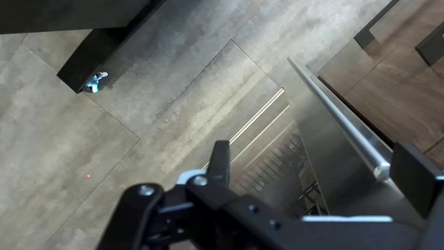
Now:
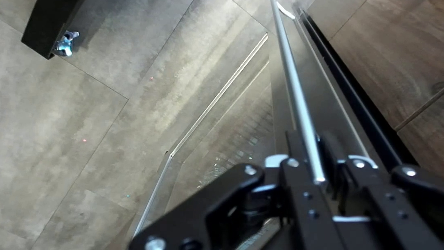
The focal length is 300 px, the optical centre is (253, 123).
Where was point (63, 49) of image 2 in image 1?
[91, 86]
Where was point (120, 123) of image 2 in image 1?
[127, 162]
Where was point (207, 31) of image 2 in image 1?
[225, 83]
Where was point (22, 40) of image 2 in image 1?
[58, 75]
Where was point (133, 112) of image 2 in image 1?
[142, 152]
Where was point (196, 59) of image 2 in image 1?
[210, 106]
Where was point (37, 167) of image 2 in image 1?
[33, 200]
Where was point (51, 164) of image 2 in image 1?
[48, 198]
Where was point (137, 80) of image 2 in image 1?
[152, 121]
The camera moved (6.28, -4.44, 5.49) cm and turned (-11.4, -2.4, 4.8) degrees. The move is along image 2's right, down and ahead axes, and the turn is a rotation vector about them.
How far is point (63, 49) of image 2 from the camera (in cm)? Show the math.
Same point in image 1: (91, 86)
Lens distortion: small
Corrected for the turn = (91, 86) rotated by (11.4, 2.4, -4.8) degrees = (96, 38)
Shift in x = 96 - 63 = 33 px
Pixels from centre = 96 - 253 = -157 px
Depth = (focal length · move right - pixels from centre · move ahead) / shift = (300 · 6.28 - (-157) · 5.49) / 33 = (1884 - (-861.93)) / 33 = 2745.93 / 33 = 83.2 cm
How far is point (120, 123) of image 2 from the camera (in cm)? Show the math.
Same point in image 1: (127, 162)
Lens distortion: small
Corrected for the turn = (127, 162) rotated by (11.4, 2.4, -4.8) degrees = (144, 112)
Shift in x = 144 - 120 = 24 px
Pixels from centre = 144 - 253 = -109 px
Depth = (focal length · move right - pixels from centre · move ahead) / shift = (300 · 6.28 - (-109) · 5.49) / 24 = (1884 - (-598.41)) / 24 = 2482.41 / 24 = 103.4 cm
